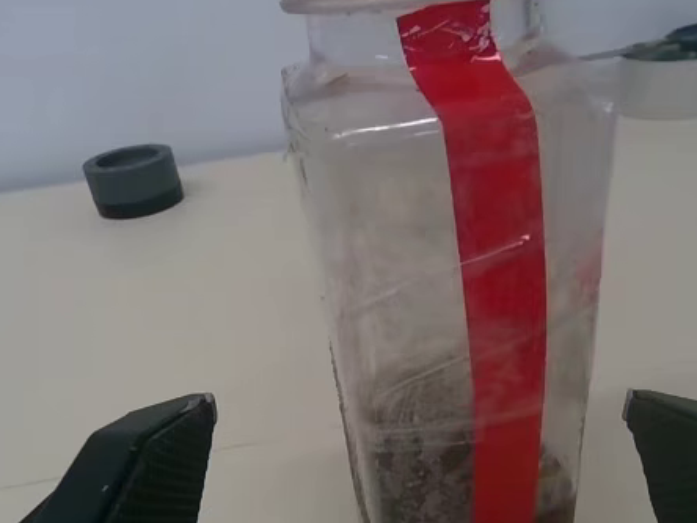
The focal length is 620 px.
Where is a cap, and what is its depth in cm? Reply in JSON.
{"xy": [132, 181], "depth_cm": 43.8}
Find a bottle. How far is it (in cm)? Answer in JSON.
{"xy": [449, 140], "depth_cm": 8.0}
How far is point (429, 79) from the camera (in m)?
0.09
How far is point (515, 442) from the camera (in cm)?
10.7
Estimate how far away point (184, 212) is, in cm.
44.3
